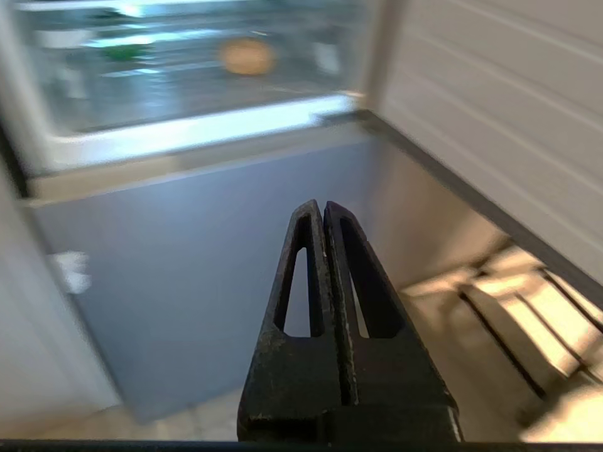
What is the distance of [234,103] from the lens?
0.653 m

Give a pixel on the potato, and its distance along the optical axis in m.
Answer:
[247, 56], 0.622 m

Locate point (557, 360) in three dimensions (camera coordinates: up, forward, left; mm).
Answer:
(-428, 1318, -812)

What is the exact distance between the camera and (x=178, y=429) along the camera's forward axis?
3.509ft

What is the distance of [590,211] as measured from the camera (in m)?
0.436

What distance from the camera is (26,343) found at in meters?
0.798

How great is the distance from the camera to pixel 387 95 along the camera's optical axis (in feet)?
2.161

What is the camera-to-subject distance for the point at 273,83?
0.670m

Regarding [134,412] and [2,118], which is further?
[134,412]

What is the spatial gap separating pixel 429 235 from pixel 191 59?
0.854 m

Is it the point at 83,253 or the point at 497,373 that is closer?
the point at 83,253

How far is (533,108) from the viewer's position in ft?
1.505

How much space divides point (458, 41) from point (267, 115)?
309 millimetres

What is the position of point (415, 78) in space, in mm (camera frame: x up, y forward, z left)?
(214, 594, -163)

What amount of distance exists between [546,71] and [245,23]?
15.58 inches

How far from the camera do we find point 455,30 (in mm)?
515

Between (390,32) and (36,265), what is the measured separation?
0.701 meters

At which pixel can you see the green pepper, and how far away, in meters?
(126,53), 0.538 meters

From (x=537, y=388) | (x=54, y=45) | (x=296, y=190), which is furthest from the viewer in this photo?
(x=537, y=388)
